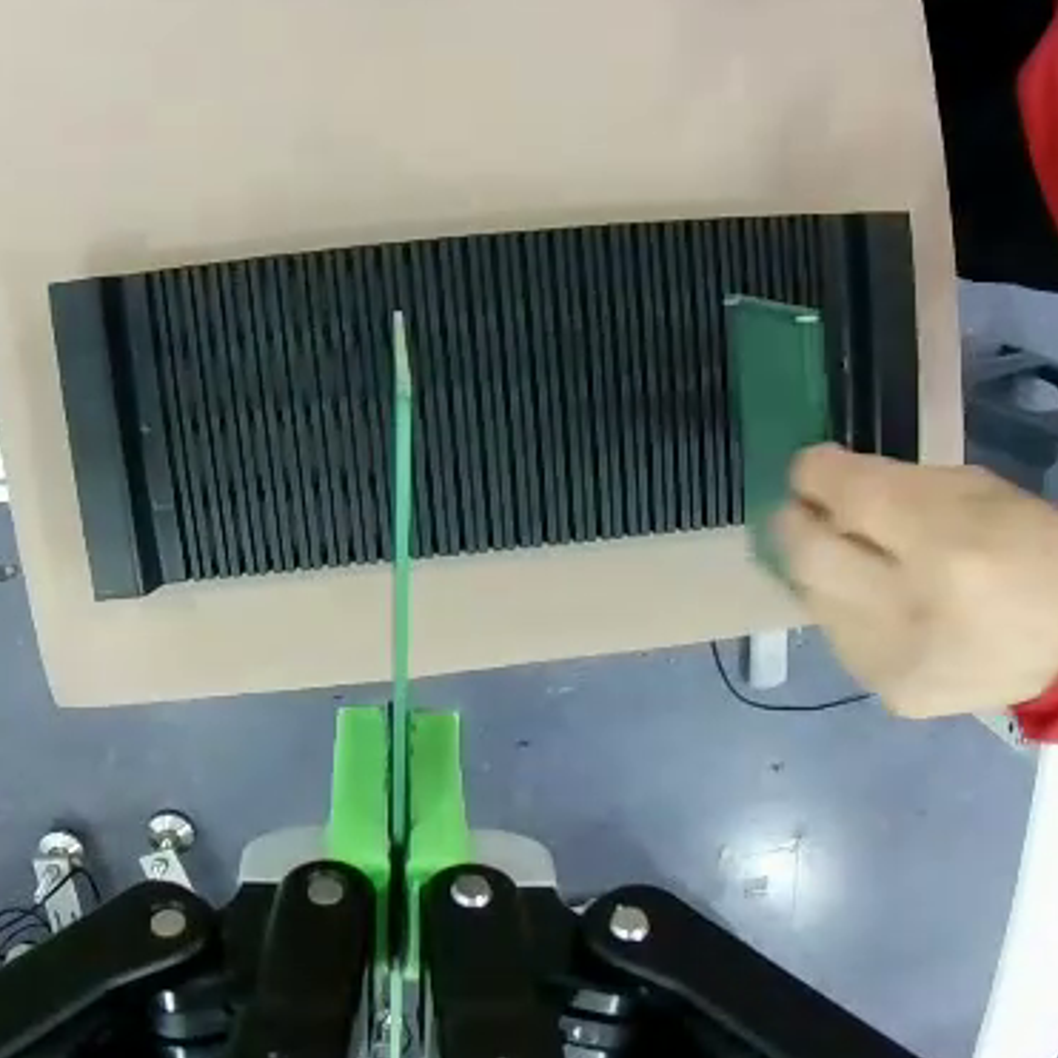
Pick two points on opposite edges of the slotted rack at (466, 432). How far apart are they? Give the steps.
Actual size ~ 17.7 cm
Opposite edges: (476, 235), (512, 549)
Size in pixels = sqrt((512 - 476)**2 + (549 - 235)**2) = 316 px
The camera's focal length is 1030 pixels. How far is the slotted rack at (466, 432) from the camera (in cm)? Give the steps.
Distance = focal length * actual size / size in pixels = 1030 * 17.7 / 316 = 57.7 cm
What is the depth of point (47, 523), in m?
0.596
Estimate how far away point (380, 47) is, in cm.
54.0
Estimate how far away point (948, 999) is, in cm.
175.8
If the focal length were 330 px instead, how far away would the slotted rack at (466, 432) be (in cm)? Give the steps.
Distance = focal length * actual size / size in pixels = 330 * 17.7 / 316 = 18.5 cm
